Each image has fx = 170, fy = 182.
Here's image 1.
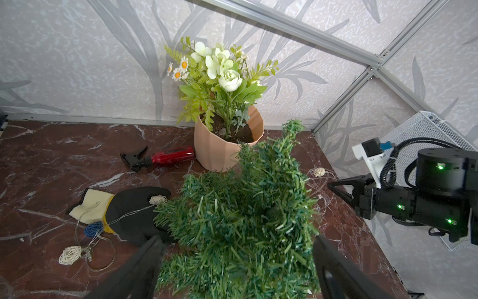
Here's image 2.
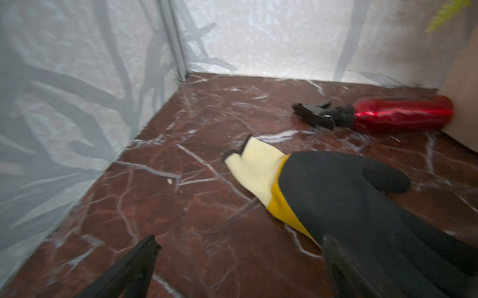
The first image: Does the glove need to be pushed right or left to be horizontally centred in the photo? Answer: right
